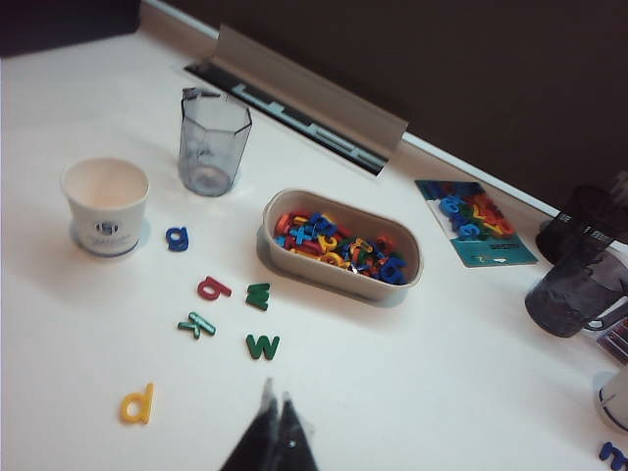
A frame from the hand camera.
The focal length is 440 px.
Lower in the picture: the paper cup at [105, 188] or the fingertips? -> The fingertips.
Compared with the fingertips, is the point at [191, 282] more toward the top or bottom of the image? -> Top.
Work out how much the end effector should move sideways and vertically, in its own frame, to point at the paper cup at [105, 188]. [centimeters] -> 21.4 cm to the left; 11.6 cm down.
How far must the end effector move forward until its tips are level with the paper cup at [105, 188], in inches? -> 13.5 in.
